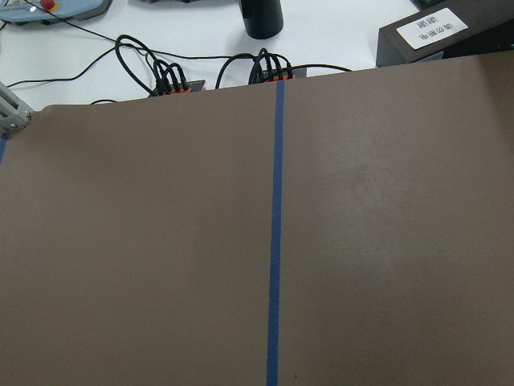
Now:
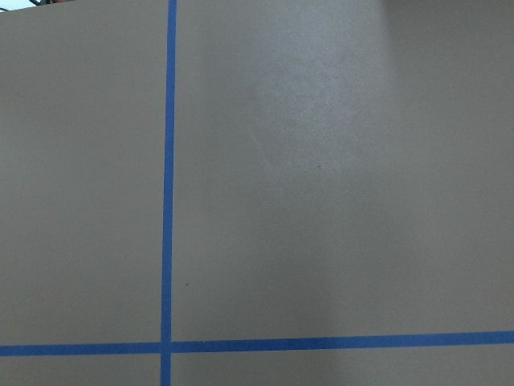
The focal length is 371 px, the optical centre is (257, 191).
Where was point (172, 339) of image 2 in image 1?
out of view
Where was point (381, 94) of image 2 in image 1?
[500, 180]
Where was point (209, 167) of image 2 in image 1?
[318, 247]
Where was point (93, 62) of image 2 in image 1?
[203, 144]
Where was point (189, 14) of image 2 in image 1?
[296, 104]
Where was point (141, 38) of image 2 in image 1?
[249, 124]
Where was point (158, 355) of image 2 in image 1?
out of view
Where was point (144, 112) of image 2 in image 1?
[250, 190]
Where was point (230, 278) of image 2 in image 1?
[346, 373]
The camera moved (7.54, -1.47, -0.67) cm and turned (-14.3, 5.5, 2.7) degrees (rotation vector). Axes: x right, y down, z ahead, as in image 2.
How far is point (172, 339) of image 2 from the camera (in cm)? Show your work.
In image 1: out of view, so can't triangulate
Depth by eye ~ 35.1 cm
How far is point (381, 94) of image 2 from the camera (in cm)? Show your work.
In image 1: (500, 180)
Lens distortion: small
With the camera's turn undone = (500, 180) rotated by (14.3, -5.5, -2.7) degrees = (458, 77)
Shift in x = 458 - 381 = 77 px
Pixels from centre = 458 - 257 = 201 px
Depth = (focal length * move right - pixels from centre * move ahead) / shift = (371 * 7.54 - 201 * (-0.67)) / 77 = (2797.34 - (-134.67)) / 77 = 2932.01 / 77 = 38.1 cm
